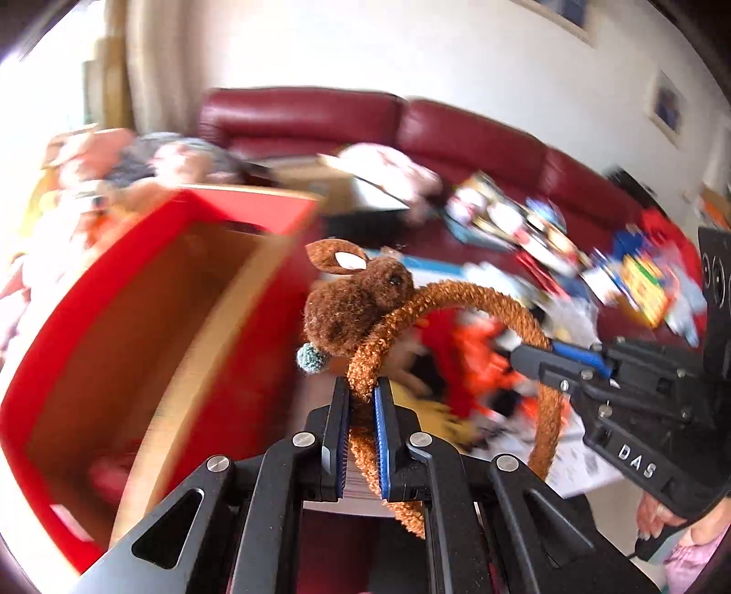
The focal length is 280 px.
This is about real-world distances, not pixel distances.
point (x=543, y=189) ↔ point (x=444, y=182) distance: 0.528m
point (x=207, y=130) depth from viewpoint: 0.933m
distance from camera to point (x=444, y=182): 1.020m
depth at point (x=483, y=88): 0.901m
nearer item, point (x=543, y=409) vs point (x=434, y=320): point (x=543, y=409)
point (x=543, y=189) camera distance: 1.045m
